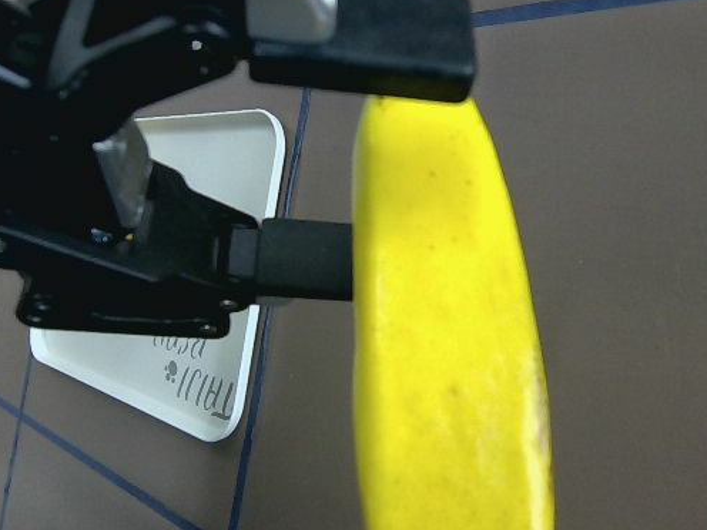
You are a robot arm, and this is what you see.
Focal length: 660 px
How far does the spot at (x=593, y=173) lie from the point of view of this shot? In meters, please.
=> ~0.348 meters
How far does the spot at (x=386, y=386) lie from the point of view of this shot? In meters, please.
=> ~0.115 meters
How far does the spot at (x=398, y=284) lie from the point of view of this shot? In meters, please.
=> ~0.122 meters
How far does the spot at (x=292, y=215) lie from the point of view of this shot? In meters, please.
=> ~0.507 meters
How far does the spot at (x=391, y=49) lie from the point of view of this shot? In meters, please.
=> ~0.108 meters
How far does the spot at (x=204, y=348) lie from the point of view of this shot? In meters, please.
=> ~0.559 meters
